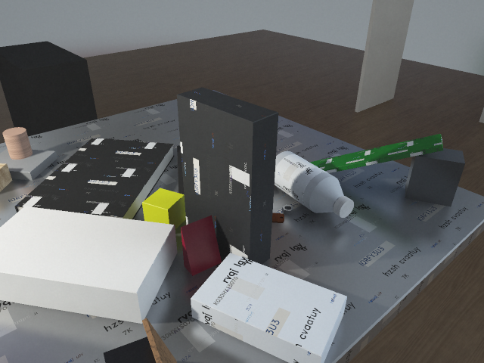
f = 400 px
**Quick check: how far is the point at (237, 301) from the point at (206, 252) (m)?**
0.101

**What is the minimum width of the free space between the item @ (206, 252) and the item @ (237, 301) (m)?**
0.020

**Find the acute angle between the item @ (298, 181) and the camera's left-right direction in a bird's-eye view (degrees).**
56

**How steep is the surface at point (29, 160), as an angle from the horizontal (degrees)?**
2

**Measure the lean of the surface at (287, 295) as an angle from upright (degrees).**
90

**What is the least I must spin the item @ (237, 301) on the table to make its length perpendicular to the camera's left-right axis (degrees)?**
62

